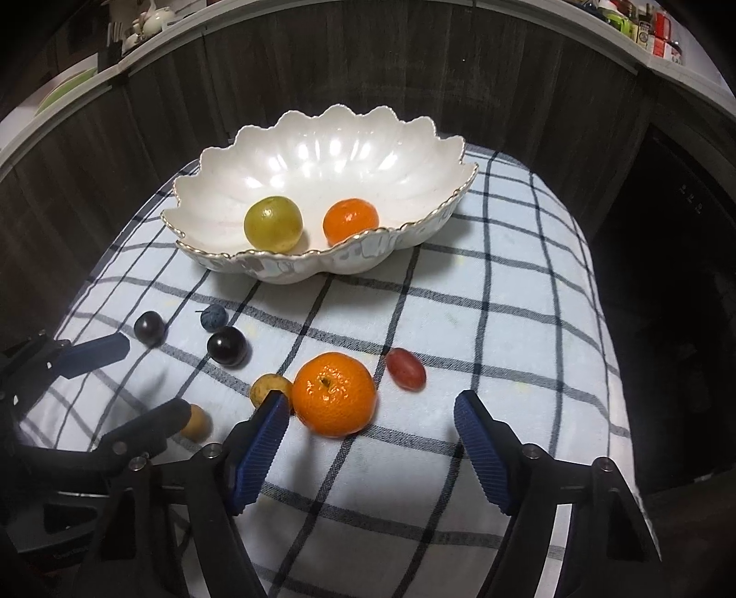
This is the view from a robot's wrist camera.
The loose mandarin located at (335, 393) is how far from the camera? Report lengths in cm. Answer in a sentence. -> From the lens, the loose mandarin located at (335, 393) is about 13.6cm away.
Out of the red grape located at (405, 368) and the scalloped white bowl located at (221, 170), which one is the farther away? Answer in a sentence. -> Ranking the red grape located at (405, 368) and the scalloped white bowl located at (221, 170) by depth, the farther comes out as the scalloped white bowl.
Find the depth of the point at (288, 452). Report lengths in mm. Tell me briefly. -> The point at (288, 452) is at a depth of 148mm.
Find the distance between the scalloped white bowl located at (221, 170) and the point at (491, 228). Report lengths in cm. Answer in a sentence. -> The distance separating the scalloped white bowl located at (221, 170) and the point at (491, 228) is roughly 29.8cm.
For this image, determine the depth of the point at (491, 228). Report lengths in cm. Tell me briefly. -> Measured from the camera, the point at (491, 228) is 25.0cm away.
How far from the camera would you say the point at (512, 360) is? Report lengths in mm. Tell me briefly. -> The depth of the point at (512, 360) is 174mm.
